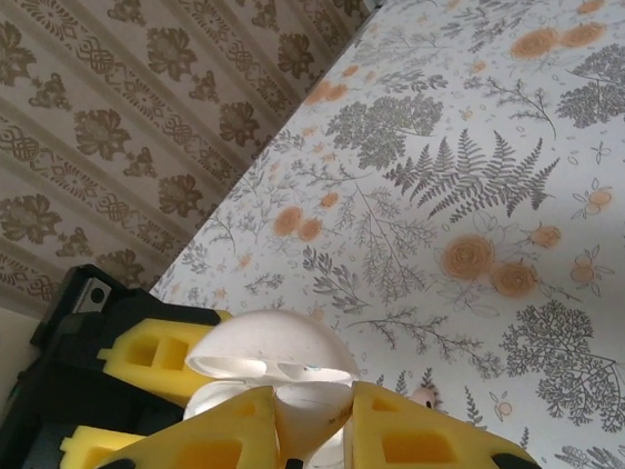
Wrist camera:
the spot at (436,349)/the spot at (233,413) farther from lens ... The spot at (436,349).
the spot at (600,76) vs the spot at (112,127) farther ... The spot at (112,127).
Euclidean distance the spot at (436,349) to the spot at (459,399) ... 1.5 inches.
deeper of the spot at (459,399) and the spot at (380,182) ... The spot at (380,182).
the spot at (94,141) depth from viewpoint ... 22.0 inches.
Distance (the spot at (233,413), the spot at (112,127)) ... 22.6 inches.
